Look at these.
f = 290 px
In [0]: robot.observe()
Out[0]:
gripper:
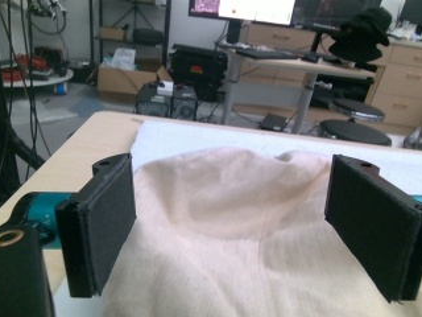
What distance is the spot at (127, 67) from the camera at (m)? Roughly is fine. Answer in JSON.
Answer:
{"estimate_m": 2.5}
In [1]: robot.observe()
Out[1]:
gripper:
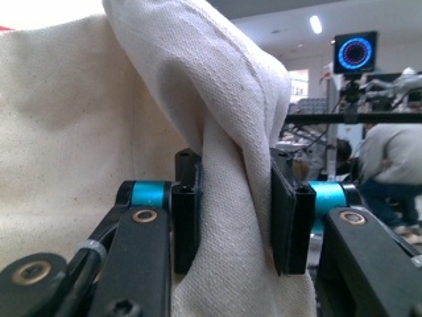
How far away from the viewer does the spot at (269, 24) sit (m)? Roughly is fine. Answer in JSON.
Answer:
{"estimate_m": 5.3}
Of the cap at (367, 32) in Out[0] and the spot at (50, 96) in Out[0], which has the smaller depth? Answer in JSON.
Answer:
{"estimate": "cap at (367, 32) in Out[0]"}
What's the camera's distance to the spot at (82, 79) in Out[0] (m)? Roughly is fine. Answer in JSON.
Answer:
{"estimate_m": 2.9}
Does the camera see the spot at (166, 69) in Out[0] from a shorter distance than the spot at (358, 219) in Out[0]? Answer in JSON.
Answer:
{"estimate": false}
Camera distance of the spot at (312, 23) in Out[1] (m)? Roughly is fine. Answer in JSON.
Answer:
{"estimate_m": 5.1}
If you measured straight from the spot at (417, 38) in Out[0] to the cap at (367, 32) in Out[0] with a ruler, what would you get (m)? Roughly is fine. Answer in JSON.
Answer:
{"estimate_m": 1.9}
